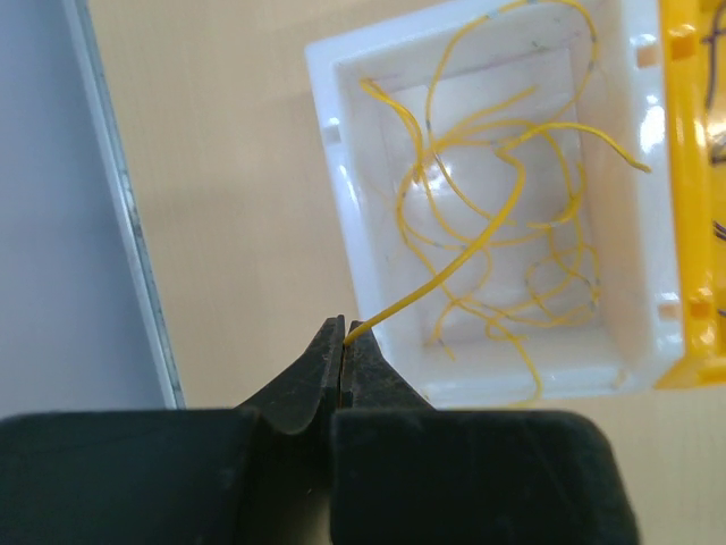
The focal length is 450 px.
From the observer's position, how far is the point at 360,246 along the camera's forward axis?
0.173m

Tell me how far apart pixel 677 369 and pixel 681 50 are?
4.67 inches

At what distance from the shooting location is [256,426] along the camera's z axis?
39mm

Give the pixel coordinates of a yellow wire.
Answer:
(454, 267)

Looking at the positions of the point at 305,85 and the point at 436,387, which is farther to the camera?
the point at 305,85

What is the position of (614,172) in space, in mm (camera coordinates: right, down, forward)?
(99, -43, 176)

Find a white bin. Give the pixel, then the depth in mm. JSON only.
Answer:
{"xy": [339, 170], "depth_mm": 172}

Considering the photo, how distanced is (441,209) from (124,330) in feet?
0.815

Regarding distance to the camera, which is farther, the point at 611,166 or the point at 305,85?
the point at 305,85

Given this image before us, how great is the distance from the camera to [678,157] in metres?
0.143

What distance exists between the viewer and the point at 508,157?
8.84 inches

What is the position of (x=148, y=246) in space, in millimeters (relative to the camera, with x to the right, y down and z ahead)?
(-144, -21, 292)

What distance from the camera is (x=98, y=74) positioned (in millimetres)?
280

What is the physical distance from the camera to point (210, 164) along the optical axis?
0.877ft

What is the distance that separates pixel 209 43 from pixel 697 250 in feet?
0.843

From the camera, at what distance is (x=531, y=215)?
8.98 inches

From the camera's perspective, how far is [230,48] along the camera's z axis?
0.814 ft

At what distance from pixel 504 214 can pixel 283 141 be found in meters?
0.130

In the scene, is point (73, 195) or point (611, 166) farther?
point (73, 195)

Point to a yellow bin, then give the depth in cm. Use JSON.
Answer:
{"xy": [687, 170], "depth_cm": 14.3}
